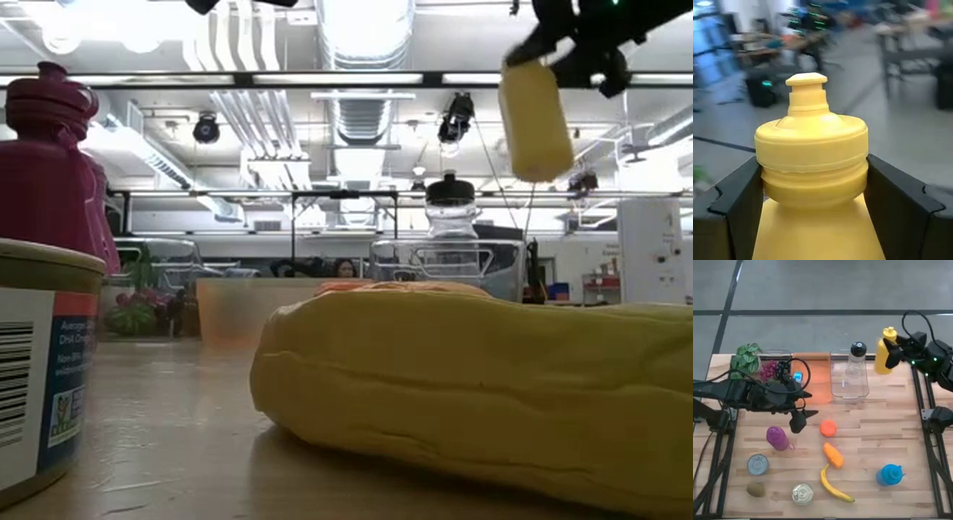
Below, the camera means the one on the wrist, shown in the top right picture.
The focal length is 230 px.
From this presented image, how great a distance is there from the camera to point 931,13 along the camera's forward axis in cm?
245.4

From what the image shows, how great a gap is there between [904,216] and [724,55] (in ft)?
17.83

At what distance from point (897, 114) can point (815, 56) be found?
1.78 meters

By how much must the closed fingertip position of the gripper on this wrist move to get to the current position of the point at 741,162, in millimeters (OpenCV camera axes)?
(-884, 329, 2343)

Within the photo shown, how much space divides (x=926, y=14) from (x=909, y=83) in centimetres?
107.0

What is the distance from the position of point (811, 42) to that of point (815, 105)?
11.808 feet

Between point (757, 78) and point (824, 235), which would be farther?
point (757, 78)

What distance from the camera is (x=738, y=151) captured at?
2660mm

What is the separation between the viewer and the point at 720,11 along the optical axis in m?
4.36

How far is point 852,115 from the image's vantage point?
288.1 cm

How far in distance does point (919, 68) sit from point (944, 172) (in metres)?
1.86

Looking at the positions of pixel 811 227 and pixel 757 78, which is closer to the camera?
pixel 811 227

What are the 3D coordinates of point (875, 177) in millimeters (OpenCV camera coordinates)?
(20, 18, 92)

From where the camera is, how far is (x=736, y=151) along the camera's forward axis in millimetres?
2655

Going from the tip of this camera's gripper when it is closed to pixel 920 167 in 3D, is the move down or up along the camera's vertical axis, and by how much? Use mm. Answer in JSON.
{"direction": "down", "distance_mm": 266}

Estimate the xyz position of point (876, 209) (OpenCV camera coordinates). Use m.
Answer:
(0.020, 0.030, 0.093)

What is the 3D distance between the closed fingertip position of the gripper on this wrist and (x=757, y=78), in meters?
3.59

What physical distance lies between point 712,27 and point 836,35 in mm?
2551

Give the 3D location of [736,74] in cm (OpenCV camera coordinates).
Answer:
(-194.8, -123.6, 504.2)

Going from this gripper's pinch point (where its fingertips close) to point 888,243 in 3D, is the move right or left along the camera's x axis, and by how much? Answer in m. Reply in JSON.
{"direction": "right", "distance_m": 0.025}

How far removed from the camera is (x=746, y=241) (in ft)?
0.25

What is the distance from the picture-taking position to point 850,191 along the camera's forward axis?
8.5cm

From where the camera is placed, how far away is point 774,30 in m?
4.02

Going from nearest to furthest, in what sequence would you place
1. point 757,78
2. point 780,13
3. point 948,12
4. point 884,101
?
point 948,12 → point 884,101 → point 757,78 → point 780,13

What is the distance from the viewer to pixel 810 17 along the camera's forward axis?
3577mm

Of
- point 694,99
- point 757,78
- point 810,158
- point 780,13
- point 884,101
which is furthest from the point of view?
point 694,99

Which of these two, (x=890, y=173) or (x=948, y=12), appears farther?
(x=948, y=12)
